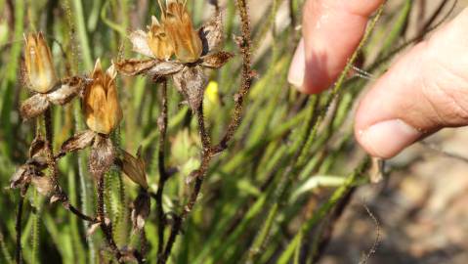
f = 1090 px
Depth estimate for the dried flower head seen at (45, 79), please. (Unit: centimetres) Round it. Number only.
22
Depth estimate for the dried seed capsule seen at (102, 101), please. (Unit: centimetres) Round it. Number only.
22
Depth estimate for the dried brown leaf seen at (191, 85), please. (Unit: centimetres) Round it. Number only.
22
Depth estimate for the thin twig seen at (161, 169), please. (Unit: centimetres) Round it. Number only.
26
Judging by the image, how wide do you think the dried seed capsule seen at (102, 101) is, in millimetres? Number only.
7
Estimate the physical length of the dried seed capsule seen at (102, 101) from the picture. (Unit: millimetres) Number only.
15
